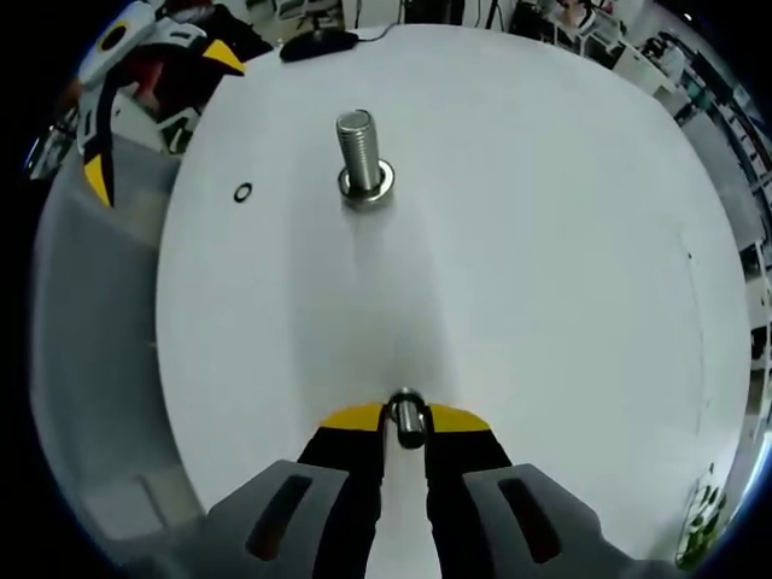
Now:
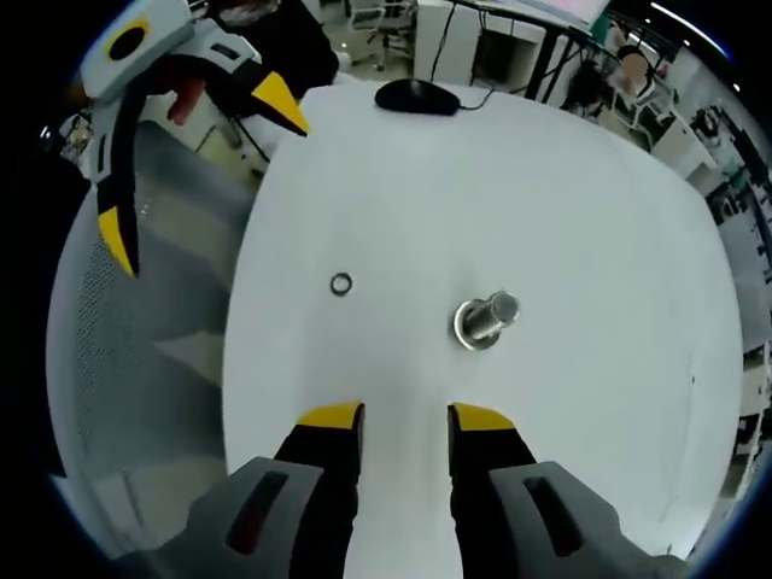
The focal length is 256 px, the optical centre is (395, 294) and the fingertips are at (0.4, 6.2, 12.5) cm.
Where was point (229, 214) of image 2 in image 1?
[161, 185]
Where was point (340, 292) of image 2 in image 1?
[241, 199]
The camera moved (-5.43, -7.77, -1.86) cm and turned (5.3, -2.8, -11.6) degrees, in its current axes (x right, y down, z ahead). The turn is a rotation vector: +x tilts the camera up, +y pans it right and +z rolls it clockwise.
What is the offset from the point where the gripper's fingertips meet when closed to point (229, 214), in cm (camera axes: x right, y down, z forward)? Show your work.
Same point in image 1: (161, 185)
Lens distortion: too large to triangulate
Depth ≈ 22.0 cm
Right of the camera ≈ -17.4 cm
Down from the camera ≈ -8.5 cm
Offset = (right, down, depth) - fingertips = (-17.4, -8.5, 22.0) - (0.4, 6.2, 12.5) = (-17.8, -14.7, 9.5) cm
Between the fingers? no
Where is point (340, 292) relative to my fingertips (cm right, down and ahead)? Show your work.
Same point in image 1: (241, 199)
Lens distortion: too large to triangulate
Depth ≈ 19.8 cm
Right of the camera = (x - centre x) × depth / focal length = (340 - 395) × 19.8 / 256 = -4.3 cm
Down from the camera = (y - centre y) × depth / focal length = (292 - 294) × 19.8 / 256 = -0.2 cm
Offset = (right, down, depth) - fingertips = (-4.3, -0.2, 19.8) - (0.4, 6.2, 12.5) = (-4.7, -6.4, 7.3) cm
Between the fingers? no
